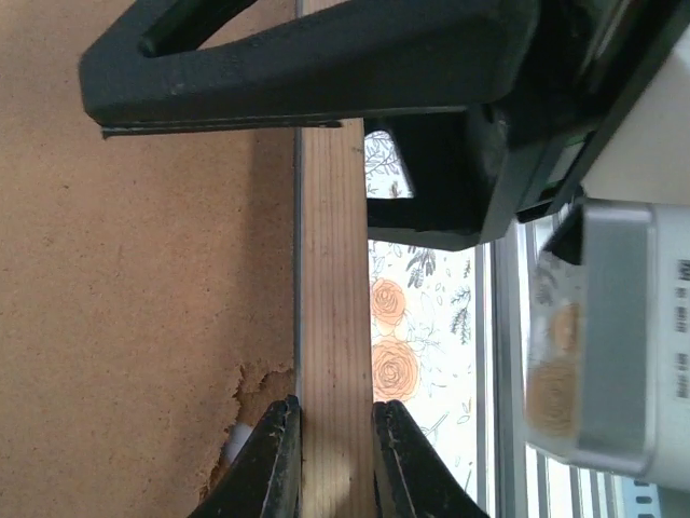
which nearer the point at <492, 163> vs the point at <656, 343>: point at <656, 343>
the point at <534, 182> depth estimate (millimeters): 110
the point at <348, 365> distance from viewpoint (millimeters): 90
depth of the point at <386, 93> (millimeters): 73
